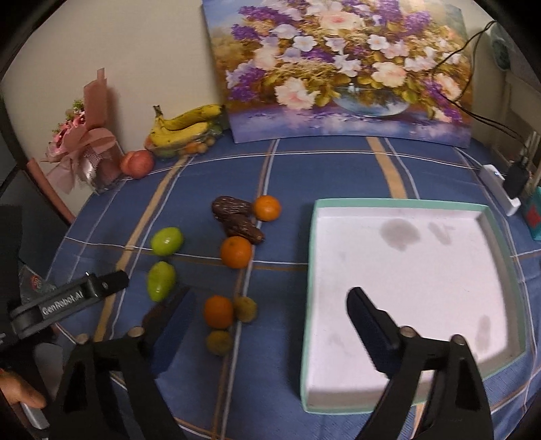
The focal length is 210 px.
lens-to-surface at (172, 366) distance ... 18 centimetres
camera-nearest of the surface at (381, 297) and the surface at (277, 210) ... the surface at (381, 297)
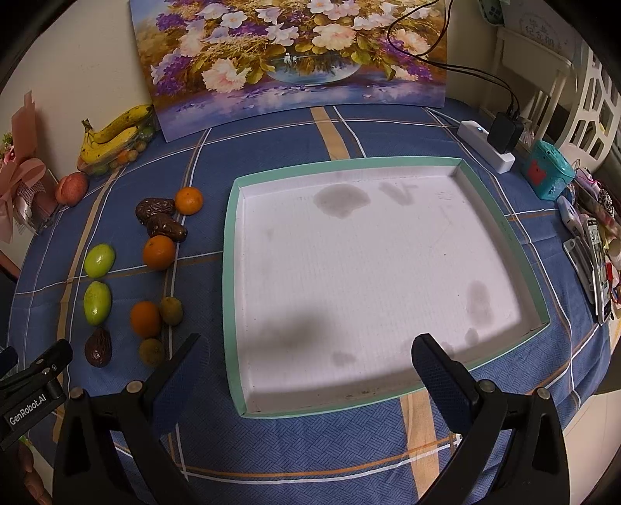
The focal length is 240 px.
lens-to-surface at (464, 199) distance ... 24 centimetres
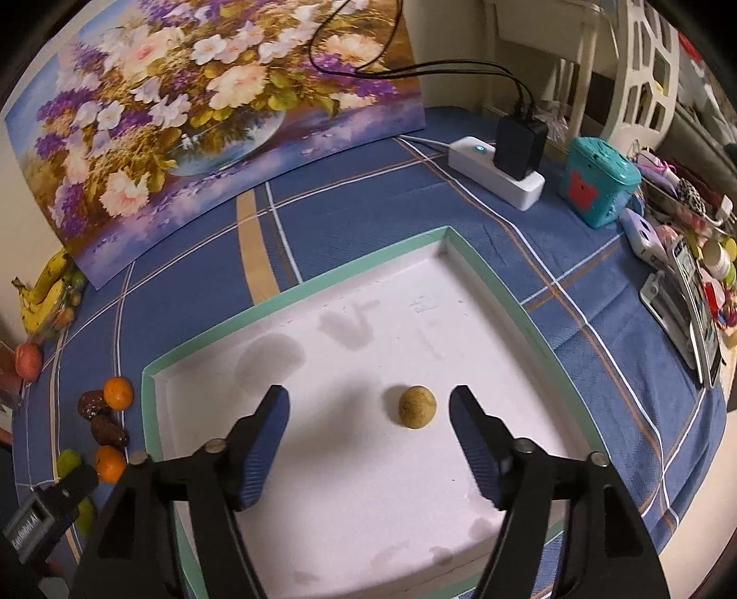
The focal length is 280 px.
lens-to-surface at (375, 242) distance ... 24 centimetres
